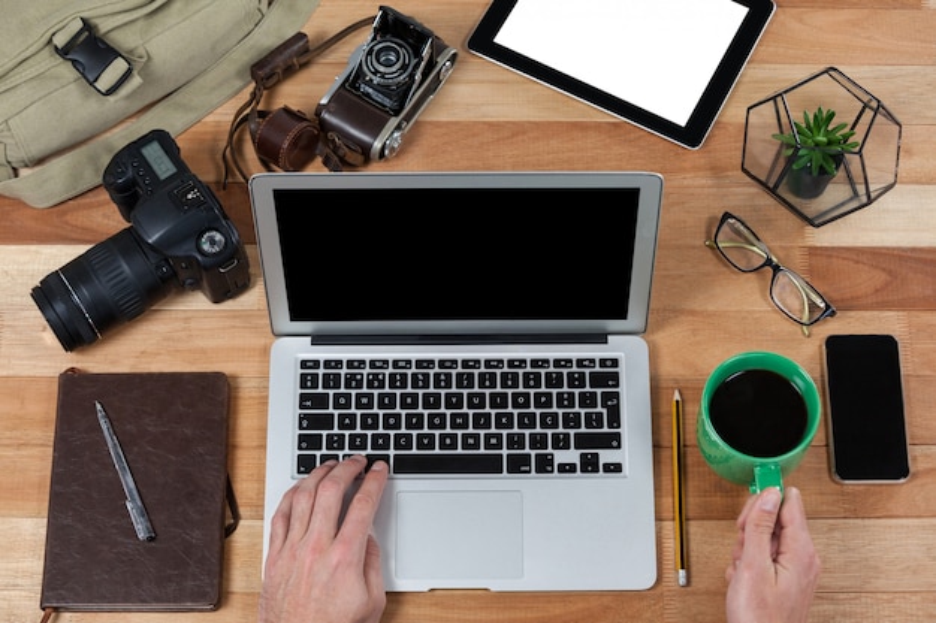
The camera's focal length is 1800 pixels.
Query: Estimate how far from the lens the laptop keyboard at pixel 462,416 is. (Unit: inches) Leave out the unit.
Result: 59.2
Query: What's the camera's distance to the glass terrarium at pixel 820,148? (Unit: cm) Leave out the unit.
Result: 153.1
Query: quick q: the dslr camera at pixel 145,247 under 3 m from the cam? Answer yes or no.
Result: yes
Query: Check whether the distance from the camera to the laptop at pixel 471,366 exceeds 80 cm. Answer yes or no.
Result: yes
